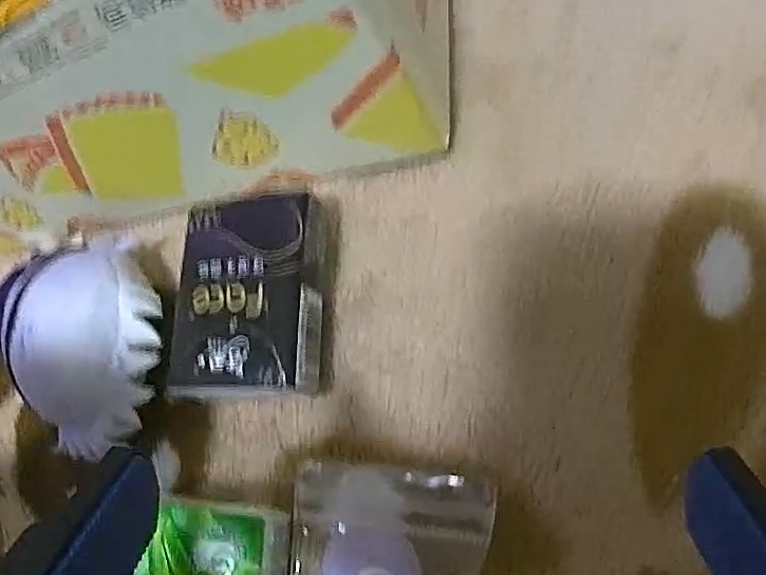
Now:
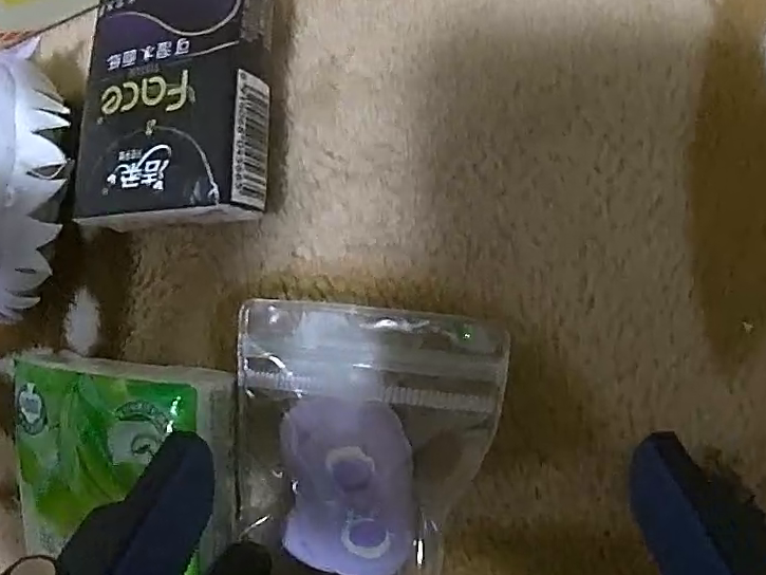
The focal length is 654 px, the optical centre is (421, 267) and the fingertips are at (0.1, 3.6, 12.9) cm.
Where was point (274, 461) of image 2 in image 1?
out of view
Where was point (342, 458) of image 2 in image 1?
out of view
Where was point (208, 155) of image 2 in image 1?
[278, 350]
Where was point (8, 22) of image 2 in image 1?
[99, 212]
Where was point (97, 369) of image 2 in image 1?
[182, 502]
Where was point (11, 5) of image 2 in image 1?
[104, 200]
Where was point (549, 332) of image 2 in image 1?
[527, 485]
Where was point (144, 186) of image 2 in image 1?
[227, 370]
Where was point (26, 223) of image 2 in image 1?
[125, 386]
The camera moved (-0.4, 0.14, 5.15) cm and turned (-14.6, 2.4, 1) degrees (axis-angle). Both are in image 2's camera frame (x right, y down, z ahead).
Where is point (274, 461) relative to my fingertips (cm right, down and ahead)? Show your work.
Match in image 1: out of view, so can't triangulate
Estimated depth ≈ 13.7 cm
Right of the camera ≈ -3.2 cm
Down from the camera ≈ 4.2 cm
Offset = (right, down, depth) − fingertips = (-3.2, 4.2, 13.7) − (0.1, 3.6, 12.9) = (-3.3, 0.6, 0.8) cm
Would closing now pinch that exact spot? maybe
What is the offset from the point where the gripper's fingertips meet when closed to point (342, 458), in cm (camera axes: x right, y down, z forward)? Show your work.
Match in image 1: out of view, so can't triangulate
Estimated depth ≈ 13.0 cm
Right of the camera = (x − centre x) × depth ÷ focal length = (342 − 421) × 13.0 ÷ 654 = -1.6 cm
Down from the camera = (y − centre y) × depth ÷ focal length = (458 − 267) × 13.0 ÷ 654 = 3.8 cm
Offset = (right, down, depth) − fingertips = (-1.6, 3.8, 13.0) − (0.1, 3.6, 12.9) = (-1.7, 0.2, 0.1) cm
Would closing now pinch that exact spot? yes
